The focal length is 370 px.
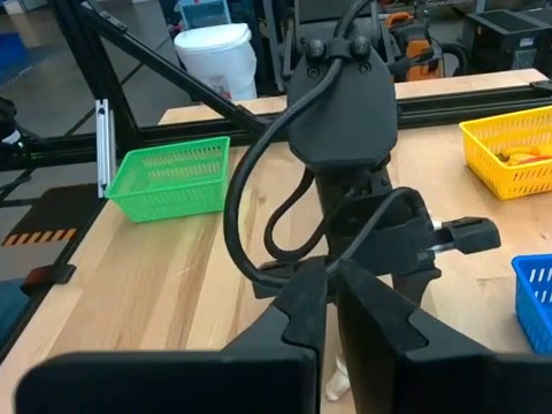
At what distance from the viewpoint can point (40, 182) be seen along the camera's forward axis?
2424 millimetres

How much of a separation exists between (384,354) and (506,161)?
502 millimetres

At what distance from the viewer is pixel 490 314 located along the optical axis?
320 millimetres

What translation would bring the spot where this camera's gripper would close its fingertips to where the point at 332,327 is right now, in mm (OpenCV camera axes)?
(36, 92, 233)

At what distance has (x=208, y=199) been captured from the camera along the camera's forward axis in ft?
1.59

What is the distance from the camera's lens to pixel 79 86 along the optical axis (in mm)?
3549

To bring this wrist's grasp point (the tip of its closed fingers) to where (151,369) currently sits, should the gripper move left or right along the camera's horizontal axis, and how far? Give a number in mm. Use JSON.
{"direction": "left", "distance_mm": 29}

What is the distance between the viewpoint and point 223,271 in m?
0.42

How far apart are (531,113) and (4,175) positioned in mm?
2964

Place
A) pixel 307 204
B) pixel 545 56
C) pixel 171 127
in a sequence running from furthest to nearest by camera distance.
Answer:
pixel 545 56 → pixel 171 127 → pixel 307 204

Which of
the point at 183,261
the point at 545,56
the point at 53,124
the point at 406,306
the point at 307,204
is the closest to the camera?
the point at 406,306

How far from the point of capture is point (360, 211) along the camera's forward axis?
0.23 meters

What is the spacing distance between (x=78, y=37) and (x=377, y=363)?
2.024ft

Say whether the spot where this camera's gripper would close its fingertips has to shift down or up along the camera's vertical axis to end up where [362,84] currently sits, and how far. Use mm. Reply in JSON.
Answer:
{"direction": "up", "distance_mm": 83}

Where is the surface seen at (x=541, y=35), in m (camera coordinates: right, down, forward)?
(1.271, -0.826, 1.698)

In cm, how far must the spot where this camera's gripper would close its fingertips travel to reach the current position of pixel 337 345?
24.4

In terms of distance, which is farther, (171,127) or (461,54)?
(461,54)

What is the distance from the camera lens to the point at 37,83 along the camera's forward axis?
3803 millimetres

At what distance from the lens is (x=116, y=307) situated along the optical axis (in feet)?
1.33

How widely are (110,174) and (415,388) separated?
0.60 meters

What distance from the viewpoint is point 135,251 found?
1.545 feet

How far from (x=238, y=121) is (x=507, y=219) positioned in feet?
1.35

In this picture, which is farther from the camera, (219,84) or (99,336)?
(219,84)

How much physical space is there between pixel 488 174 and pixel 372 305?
1.423 ft

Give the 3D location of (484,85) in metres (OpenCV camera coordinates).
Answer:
(0.389, -0.226, 0.668)

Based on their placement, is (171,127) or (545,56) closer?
(171,127)

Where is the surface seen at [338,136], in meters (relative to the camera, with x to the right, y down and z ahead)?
(0.033, -0.037, 0.192)
